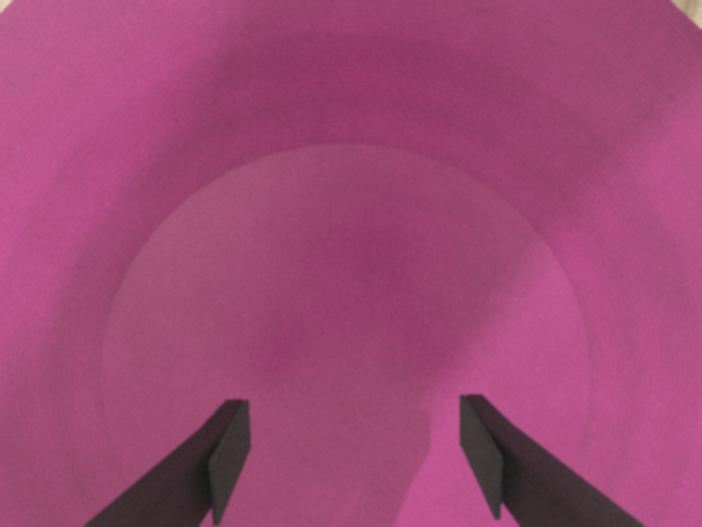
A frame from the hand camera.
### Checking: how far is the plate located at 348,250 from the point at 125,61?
about 7.2 cm

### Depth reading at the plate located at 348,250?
about 13.1 cm

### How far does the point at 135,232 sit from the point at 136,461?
about 6.9 cm

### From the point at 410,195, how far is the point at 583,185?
about 4.5 cm

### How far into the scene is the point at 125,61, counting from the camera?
about 11.2 cm

